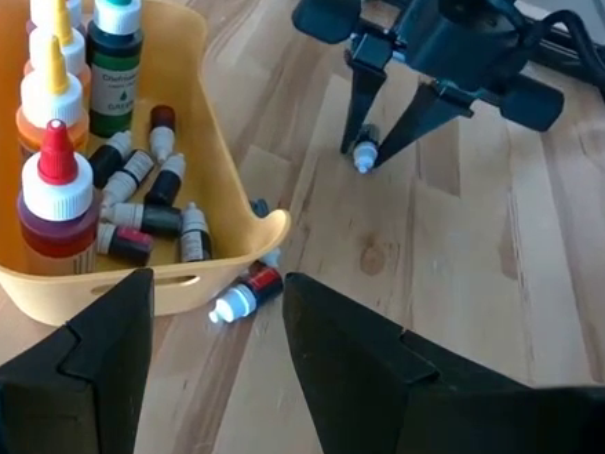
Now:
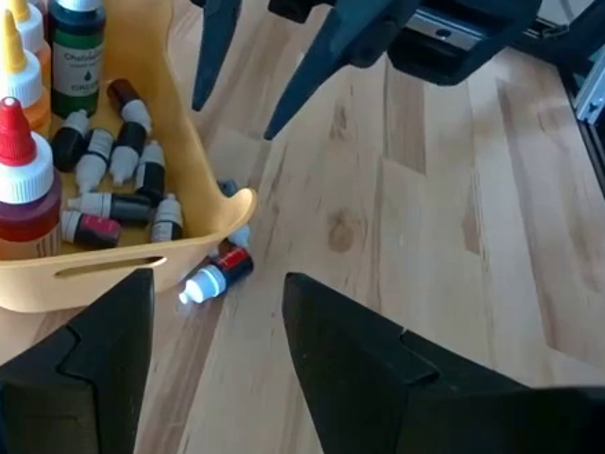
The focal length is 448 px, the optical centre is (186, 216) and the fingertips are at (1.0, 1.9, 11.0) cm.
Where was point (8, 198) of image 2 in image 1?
[50, 215]
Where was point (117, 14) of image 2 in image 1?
[154, 37]
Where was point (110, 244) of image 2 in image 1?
[143, 259]
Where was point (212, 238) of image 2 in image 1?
[245, 259]
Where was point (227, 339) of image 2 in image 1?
[256, 358]
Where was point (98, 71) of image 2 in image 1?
[133, 91]
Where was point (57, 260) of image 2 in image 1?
[92, 276]
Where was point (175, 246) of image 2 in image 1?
[208, 266]
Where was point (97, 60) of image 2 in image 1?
[133, 80]
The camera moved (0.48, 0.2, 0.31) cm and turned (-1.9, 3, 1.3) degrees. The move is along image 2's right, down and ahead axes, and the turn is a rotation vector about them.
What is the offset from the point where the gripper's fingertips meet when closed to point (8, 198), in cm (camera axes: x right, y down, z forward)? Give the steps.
In image 1: (50, 215)
Lens distortion: small
With the camera's turn undone = (50, 215) rotated by (1.9, -3, -1.3) degrees = (24, 203)
Parallax in x = 24 - 8 = 16 px
Pixels from centre = 24 - 186 = -162 px
Depth = (focal length * move right - pixels from centre * move ahead) / parallax = (448 * 0.48 - (-162) * 0.31) / 16 = (215.04 - (-50.22)) / 16 = 265.26 / 16 = 16.6 cm
Right of the camera = (x - centre x) * depth / focal length = (8 - 186) * 16.6 / 448 = -6.6 cm
Down from the camera = (y - centre y) * depth / focal length = (198 - 216) * 16.6 / 448 = -0.7 cm
Offset = (right, down, depth) - fingertips = (-6.6, -0.7, 16.6) - (1.0, 1.9, 11.0) = (-7.6, -2.6, 5.6) cm
Would closing now pinch that exact spot? no
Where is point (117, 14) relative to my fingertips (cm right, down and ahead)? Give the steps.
In image 1: (154, 37)
Lens distortion: small
With the camera's turn undone = (154, 37) rotated by (1.9, -3, -1.3) degrees = (125, 20)
Parallax in x = 125 - 117 = 8 px, too small to triangulate
Depth by eye ≈ 28.8 cm
Right of the camera = (x - centre x) * depth / focal length = (117 - 186) * 28.8 / 448 = -4.4 cm
Down from the camera = (y - centre y) * depth / focal length = (14 - 216) * 28.8 / 448 = -13.0 cm
Offset = (right, down, depth) - fingertips = (-4.4, -13.0, 28.8) - (1.0, 1.9, 11.0) = (-5.4, -14.9, 17.8) cm
Would closing now pinch that exact spot? no
